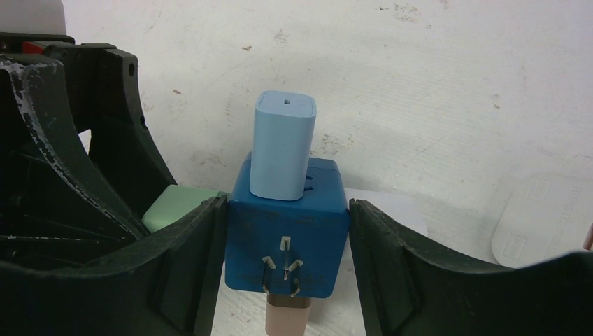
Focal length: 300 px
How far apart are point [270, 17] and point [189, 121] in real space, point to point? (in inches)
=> 5.6
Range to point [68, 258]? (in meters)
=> 0.146
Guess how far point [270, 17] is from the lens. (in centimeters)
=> 32.8
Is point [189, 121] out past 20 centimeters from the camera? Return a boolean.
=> True
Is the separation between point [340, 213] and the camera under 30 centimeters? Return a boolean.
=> True
